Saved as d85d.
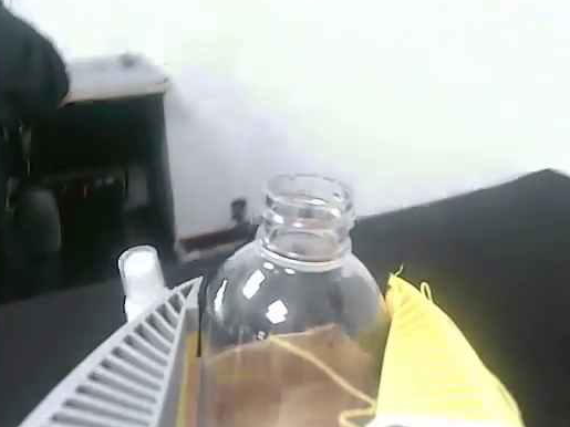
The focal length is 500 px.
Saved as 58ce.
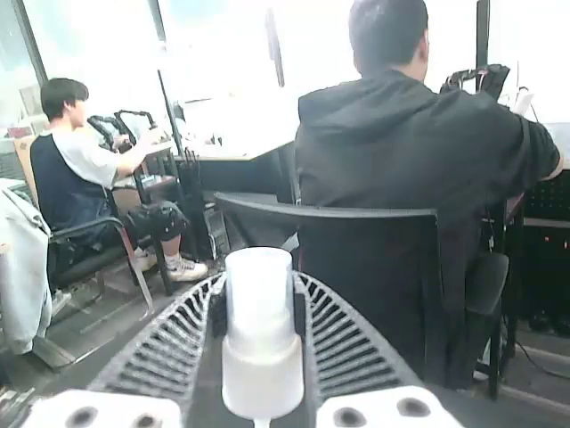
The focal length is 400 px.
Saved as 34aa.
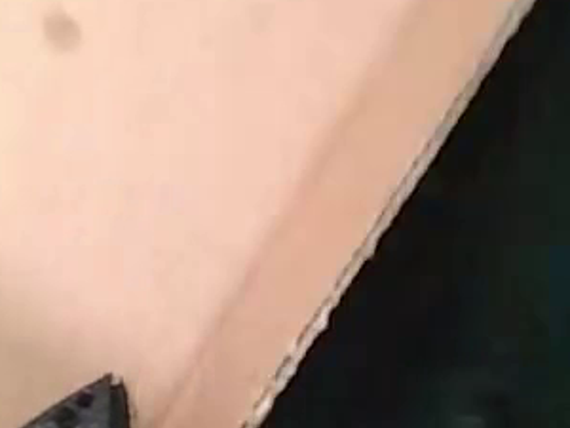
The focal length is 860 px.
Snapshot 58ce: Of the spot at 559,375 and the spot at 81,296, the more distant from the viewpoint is the spot at 81,296.
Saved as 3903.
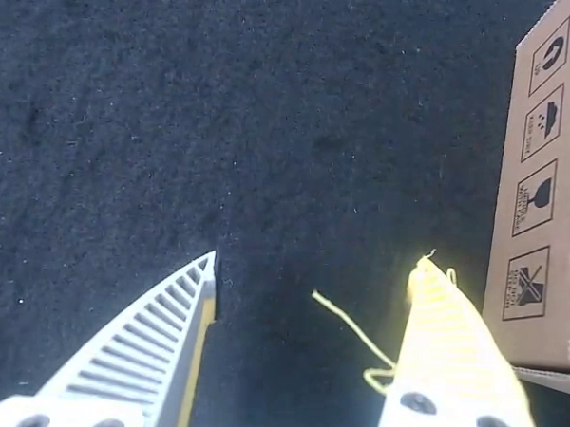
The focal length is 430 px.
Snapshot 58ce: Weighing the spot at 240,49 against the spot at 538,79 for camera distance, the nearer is the spot at 538,79.
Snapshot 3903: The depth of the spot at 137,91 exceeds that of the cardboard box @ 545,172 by 0.1ft.
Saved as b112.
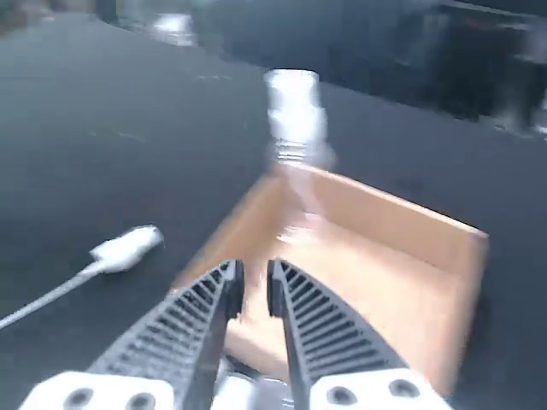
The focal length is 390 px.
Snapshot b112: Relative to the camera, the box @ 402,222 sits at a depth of 0.9ft.
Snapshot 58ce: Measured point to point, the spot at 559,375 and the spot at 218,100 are 7.4ft apart.
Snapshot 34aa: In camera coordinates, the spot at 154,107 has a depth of 0.5ft.
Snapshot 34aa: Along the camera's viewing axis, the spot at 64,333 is 0.5ft out.
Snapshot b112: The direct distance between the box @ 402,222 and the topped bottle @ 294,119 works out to 0.4ft.
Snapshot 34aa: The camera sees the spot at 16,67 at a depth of 0.5ft.
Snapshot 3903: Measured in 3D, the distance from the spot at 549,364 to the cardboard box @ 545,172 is 0.2ft.
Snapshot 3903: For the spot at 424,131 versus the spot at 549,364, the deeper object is the spot at 424,131.
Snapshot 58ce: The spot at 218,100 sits 8.6ft from the camera.
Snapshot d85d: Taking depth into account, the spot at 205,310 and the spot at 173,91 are 5.5ft apart.
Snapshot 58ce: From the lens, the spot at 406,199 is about 2.4ft away.
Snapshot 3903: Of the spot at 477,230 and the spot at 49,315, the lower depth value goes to the spot at 49,315.
